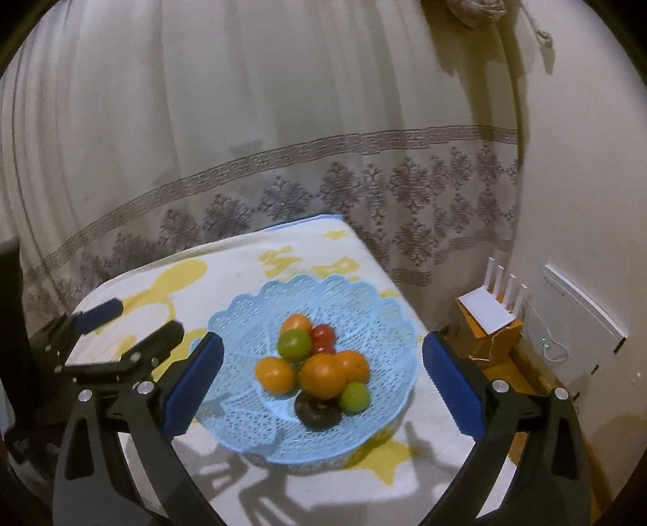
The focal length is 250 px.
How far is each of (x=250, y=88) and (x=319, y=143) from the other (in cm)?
22.6

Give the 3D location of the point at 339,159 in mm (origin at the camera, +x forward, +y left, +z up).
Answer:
(600, -47, 271)

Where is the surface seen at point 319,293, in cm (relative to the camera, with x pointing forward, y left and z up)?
(30.0, 0.1, -3.5)

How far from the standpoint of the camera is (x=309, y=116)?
0.530 m

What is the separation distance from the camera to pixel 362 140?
1.654 feet

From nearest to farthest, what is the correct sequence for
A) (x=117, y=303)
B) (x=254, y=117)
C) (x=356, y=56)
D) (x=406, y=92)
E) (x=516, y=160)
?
(x=117, y=303), (x=356, y=56), (x=406, y=92), (x=254, y=117), (x=516, y=160)

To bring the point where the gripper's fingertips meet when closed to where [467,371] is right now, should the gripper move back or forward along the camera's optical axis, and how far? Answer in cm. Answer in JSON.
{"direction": "back", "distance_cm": 5.4}

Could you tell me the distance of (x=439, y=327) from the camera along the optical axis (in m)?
0.975

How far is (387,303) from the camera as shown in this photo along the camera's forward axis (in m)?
0.247

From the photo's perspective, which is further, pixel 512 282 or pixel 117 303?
pixel 512 282

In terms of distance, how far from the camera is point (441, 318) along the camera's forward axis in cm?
95.5

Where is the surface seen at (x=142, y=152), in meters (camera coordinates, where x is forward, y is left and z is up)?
(0.467, 0.457, 0.287)

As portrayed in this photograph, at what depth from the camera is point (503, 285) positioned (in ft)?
2.597

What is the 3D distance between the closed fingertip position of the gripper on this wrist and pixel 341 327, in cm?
15.7

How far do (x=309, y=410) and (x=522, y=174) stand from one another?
91.4cm

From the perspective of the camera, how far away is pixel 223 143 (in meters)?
0.522

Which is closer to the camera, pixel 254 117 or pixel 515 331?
pixel 254 117

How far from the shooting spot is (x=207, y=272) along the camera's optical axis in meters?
0.482

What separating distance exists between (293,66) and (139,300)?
25.51 inches

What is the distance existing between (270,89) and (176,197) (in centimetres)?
36.5

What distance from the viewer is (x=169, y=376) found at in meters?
0.073

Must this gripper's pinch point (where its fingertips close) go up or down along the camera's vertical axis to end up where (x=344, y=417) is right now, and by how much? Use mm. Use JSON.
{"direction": "down", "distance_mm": 95}

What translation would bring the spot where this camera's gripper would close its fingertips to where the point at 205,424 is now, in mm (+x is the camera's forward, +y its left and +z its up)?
(17, 89, -85)

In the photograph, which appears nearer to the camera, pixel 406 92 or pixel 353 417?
pixel 353 417

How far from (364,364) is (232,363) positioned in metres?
0.140

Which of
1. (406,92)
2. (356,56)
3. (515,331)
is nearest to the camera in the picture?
(356,56)

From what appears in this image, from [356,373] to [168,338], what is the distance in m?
0.156
